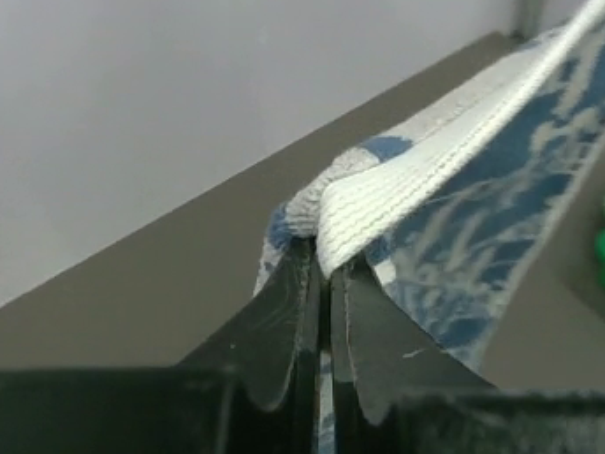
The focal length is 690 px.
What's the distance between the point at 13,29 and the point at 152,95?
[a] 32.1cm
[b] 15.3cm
[b] 15.3cm
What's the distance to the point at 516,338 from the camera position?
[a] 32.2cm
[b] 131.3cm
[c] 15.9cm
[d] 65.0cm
[d] 65.0cm
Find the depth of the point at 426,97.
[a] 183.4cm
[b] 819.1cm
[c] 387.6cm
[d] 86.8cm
[d] 86.8cm
